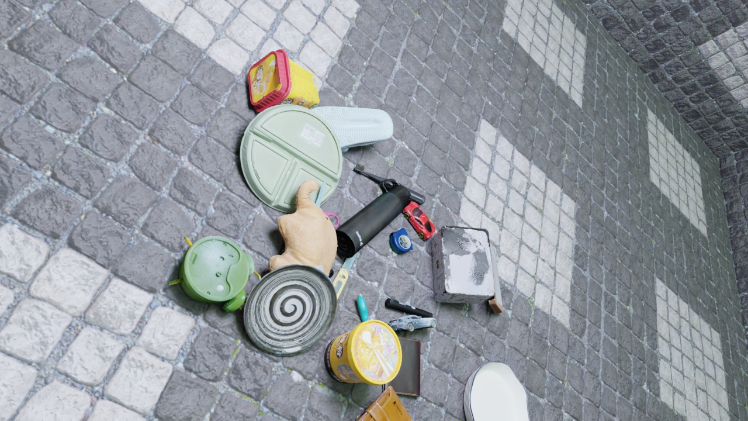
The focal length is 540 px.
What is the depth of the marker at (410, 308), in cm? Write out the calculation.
Opposite edges: (385, 301), (432, 317)
Real span across the view ~ 11.3 cm
Span in pixels = sqrt((432 - 385)**2 + (317 - 301)**2) = 50 px
Depth = focal length * real span / span in pixels = 540 * 11.3 / 50 = 122.0 cm
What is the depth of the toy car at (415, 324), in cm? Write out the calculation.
Opposite edges: (388, 323), (437, 322)
Real span across the view ~ 10.9 cm
Span in pixels = sqrt((437 - 388)**2 + (323 - 322)**2) = 49 px
Depth = focal length * real span / span in pixels = 540 * 10.9 / 49 = 120.1 cm
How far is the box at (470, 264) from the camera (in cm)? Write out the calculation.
Opposite edges: (466, 227), (466, 303)
Real span across the view ~ 19.0 cm
Span in pixels = 303 - 227 = 76 px
Depth = focal length * real span / span in pixels = 540 * 19.0 / 76 = 135.0 cm
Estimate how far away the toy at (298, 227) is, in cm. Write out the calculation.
Opposite edges: (316, 180), (298, 264)
Real span across the view ~ 17.1 cm
Span in pixels = sqrt((316 - 298)**2 + (264 - 180)**2) = 86 px
Depth = focal length * real span / span in pixels = 540 * 17.1 / 86 = 107.4 cm
